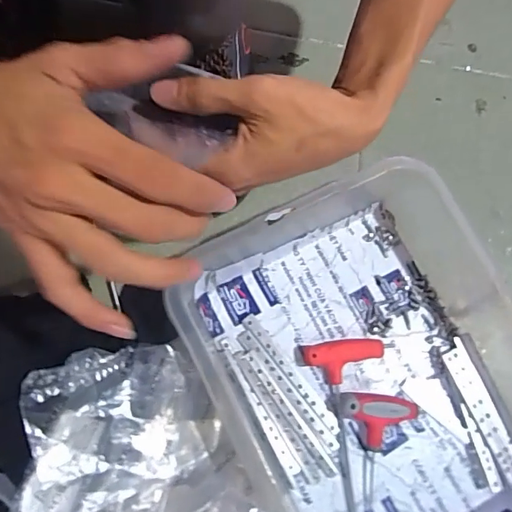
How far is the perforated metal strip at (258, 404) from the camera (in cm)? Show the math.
Endpoints: (230, 343), (296, 474)
Actual size ≈ 13.4 cm
Apparent size = √((296 − 230)² + (474 − 343)²) = 147 px
Focal length ≈ 460 px
Distance = focal length × actual size / apparent size = 460 × 13.4 / 147 = 41.9 cm
